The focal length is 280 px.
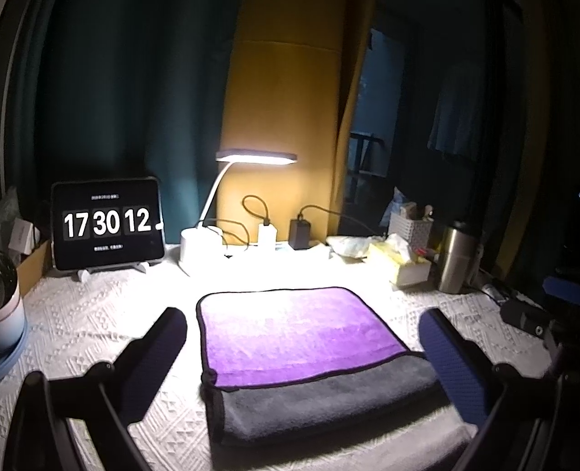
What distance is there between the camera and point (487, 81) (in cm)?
97.0

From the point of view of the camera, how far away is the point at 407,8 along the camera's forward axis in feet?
3.639

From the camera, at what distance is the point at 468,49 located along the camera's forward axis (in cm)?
104.5

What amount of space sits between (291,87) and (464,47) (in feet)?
4.355

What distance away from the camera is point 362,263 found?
2.271ft

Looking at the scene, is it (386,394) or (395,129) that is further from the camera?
(395,129)

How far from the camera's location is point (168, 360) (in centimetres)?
9.3

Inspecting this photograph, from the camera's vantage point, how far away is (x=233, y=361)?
33.7cm

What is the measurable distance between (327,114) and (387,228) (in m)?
0.396

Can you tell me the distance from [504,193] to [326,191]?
1.009 meters

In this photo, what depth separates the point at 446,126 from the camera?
1646mm

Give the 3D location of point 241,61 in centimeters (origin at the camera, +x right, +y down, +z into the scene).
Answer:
(-10.6, -36.9, 50.3)

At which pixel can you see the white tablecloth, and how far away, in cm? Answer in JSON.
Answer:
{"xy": [98, 316], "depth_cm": 35.5}

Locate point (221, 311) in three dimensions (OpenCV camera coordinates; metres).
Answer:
(-0.113, 0.124, 0.439)

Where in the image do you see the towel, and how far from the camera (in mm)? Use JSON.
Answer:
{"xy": [302, 348], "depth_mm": 378}

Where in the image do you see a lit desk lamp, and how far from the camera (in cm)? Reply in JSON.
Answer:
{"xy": [256, 157], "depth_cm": 42.5}

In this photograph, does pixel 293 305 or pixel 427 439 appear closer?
pixel 427 439

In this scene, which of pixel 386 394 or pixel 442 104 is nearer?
pixel 386 394

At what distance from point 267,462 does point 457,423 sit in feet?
0.763

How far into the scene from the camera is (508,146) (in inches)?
38.95
